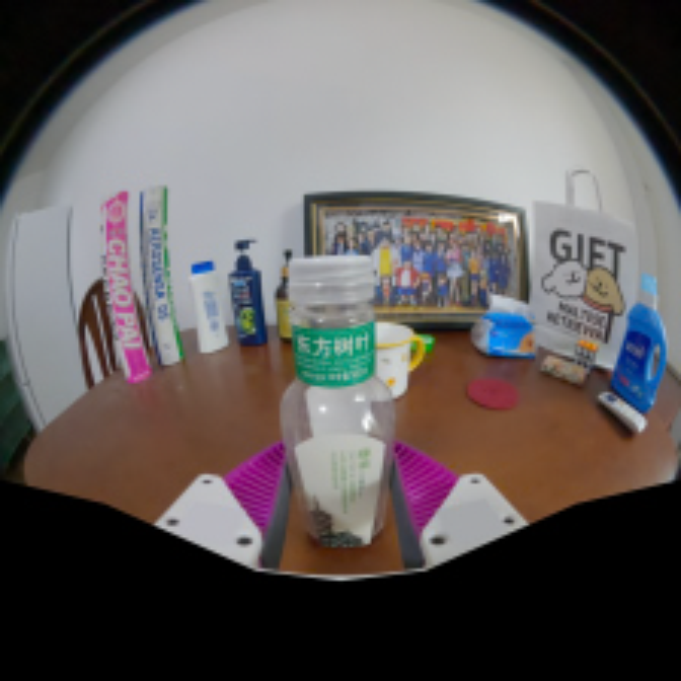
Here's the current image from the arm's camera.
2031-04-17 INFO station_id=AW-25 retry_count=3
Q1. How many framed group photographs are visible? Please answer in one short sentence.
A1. There is one framed group photograph visible.

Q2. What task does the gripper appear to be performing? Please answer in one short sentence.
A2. The gripper appears to be grasping a clear plastic bottle on the table.

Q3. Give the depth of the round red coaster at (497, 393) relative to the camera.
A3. 0.348 m.

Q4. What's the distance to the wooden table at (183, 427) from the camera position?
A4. 0.298 m.

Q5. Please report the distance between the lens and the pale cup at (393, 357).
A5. 0.337 m.

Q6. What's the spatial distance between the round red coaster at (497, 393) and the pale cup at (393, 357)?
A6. 0.179 m.

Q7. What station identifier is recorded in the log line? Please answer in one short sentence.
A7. The recorded station identifier is AW-25.

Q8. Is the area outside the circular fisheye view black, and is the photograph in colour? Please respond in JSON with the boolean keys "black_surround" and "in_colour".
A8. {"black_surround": true, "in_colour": true}

